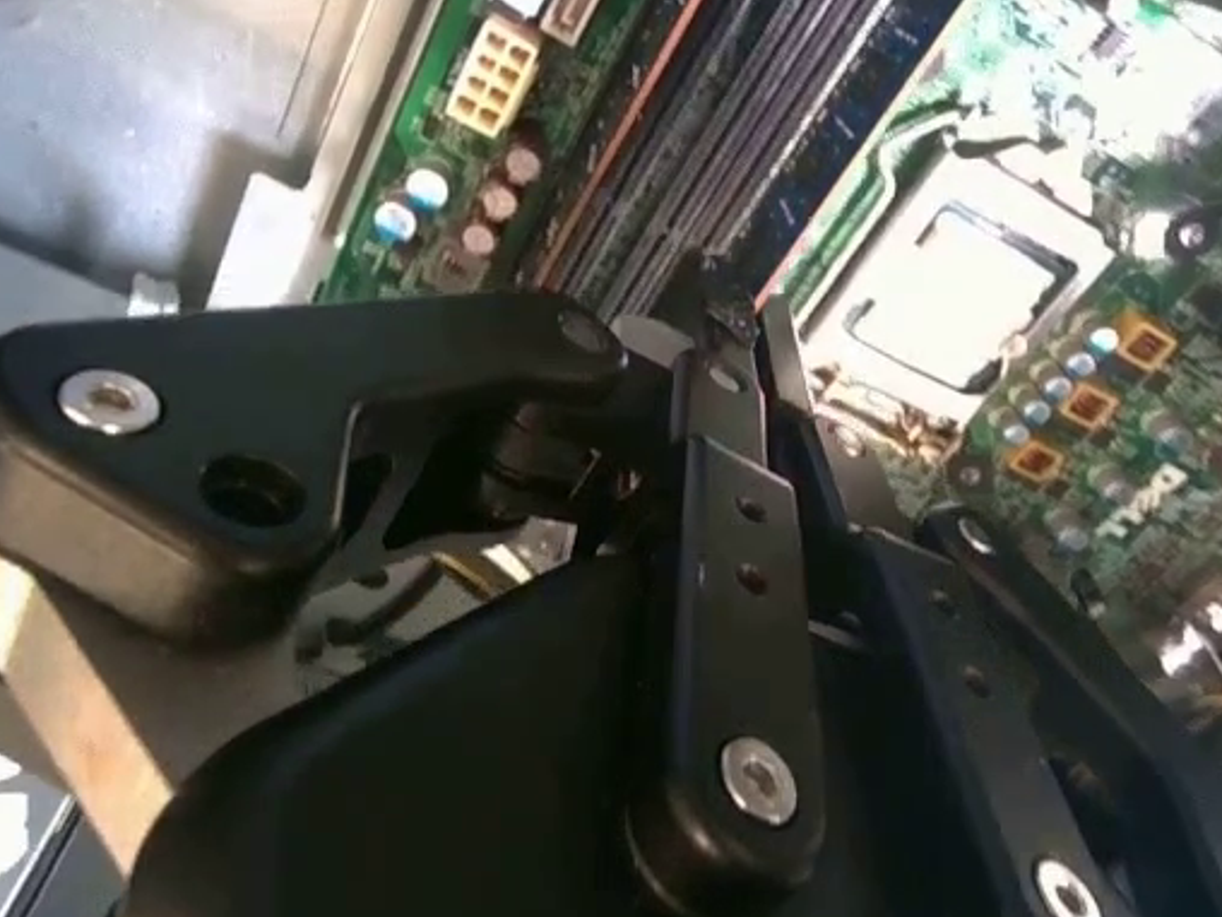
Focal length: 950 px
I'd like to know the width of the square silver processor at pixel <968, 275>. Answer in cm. Close to 5.5 cm.
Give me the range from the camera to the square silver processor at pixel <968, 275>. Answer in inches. Estimated at 7.9 in.
